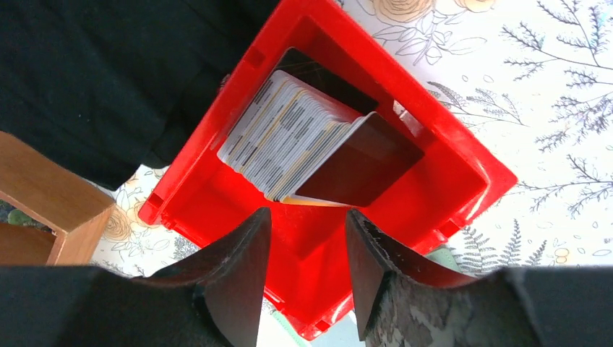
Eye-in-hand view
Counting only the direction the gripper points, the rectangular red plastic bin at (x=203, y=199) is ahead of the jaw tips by 2.1 in.
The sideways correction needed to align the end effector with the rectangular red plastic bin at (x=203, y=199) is 3.0 in left.
